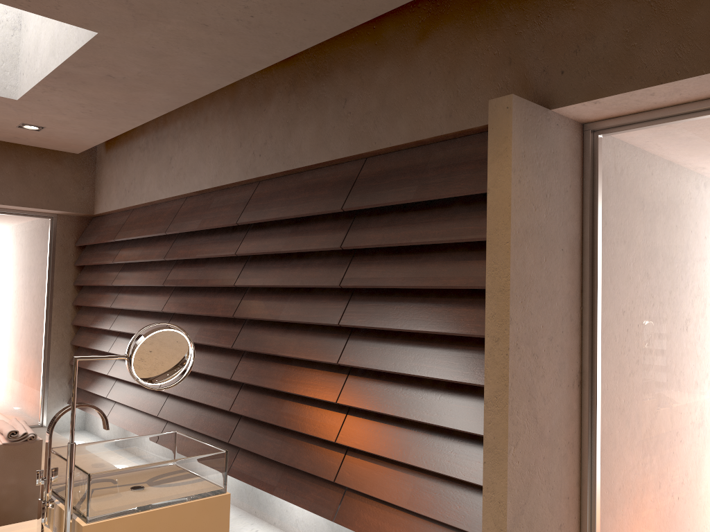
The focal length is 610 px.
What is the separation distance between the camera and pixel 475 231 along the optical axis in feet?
8.02

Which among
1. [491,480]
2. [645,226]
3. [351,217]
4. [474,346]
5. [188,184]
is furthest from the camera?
[188,184]

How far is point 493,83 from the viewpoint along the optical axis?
8.20 feet

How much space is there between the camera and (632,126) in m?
2.34

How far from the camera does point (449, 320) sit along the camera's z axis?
2532 mm

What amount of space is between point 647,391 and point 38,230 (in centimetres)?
540

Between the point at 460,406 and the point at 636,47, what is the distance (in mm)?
1469

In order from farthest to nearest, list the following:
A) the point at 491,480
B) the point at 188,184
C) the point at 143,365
the point at 188,184 > the point at 491,480 > the point at 143,365

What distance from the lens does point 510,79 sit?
2.44 m

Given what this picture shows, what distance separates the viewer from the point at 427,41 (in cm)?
278

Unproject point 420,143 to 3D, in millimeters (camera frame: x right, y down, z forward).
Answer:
(302, -567, 2834)

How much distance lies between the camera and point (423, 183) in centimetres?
270

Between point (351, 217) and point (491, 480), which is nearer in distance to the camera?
point (491, 480)

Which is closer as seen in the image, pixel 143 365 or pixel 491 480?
pixel 143 365

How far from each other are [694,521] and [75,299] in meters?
5.43

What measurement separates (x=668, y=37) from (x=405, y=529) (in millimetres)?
2158

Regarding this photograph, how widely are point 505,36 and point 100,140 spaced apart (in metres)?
3.69

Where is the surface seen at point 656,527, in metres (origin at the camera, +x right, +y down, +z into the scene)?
(1.08, 0.94, 2.21)

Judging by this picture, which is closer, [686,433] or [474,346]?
[686,433]

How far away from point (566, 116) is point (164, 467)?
1.88 m

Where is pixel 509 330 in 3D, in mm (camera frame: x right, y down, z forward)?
(527, 218, 2090)

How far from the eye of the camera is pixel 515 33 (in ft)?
7.98

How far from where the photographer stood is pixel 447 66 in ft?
8.80
